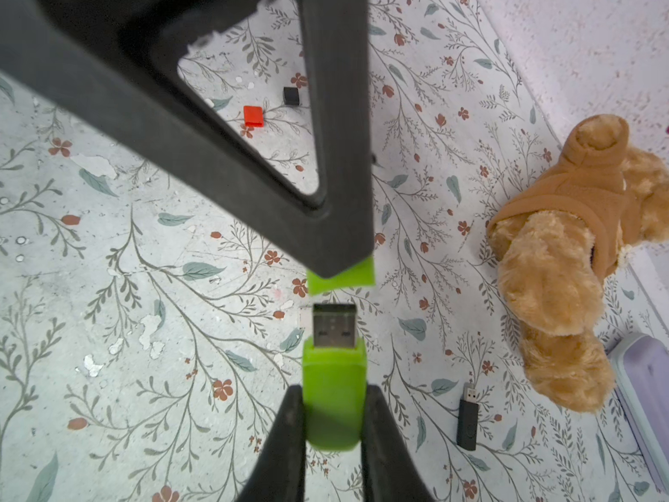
The physical width of the bare metal plug at (334,324) comes out to 13 mm.
Looking through the camera, the green cover at (341,276) is about 71 mm away.
The lime-green usb drive at (334,397) and the red cap at (253,115) sit about 249 mm from each other.
